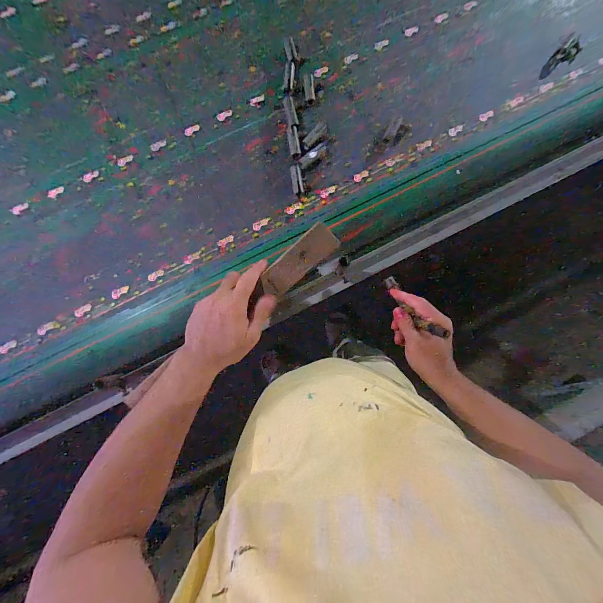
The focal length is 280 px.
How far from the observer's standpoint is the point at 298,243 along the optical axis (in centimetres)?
56.0

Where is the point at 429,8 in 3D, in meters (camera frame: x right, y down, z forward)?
(0.281, -0.641, 0.619)

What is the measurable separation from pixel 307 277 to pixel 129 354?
14.53 inches

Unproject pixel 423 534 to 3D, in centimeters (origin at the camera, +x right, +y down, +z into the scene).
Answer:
(8.9, 17.1, 20.7)

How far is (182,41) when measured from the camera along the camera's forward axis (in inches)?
24.46

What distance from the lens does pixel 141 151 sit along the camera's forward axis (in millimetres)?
584

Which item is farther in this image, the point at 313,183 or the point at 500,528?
the point at 313,183

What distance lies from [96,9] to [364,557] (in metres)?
1.041

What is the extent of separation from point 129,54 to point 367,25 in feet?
1.717

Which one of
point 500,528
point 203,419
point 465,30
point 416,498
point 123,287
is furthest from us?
point 465,30

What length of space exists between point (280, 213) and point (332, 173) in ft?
0.440

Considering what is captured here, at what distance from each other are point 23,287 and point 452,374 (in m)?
0.807

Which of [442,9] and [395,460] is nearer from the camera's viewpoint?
[395,460]

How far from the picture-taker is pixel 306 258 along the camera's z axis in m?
0.559

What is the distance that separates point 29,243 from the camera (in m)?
0.592

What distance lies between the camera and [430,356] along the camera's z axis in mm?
426

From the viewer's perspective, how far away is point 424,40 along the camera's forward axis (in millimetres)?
614

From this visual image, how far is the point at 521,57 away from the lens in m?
0.597

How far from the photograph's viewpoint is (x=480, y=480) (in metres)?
0.238

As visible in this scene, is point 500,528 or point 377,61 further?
point 377,61

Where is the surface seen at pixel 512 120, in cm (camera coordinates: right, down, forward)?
(44.4, -38.2, 59.5)

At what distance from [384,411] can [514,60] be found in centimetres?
77.5

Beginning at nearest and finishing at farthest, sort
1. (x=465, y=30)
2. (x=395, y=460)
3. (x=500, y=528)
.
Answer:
(x=500, y=528)
(x=395, y=460)
(x=465, y=30)
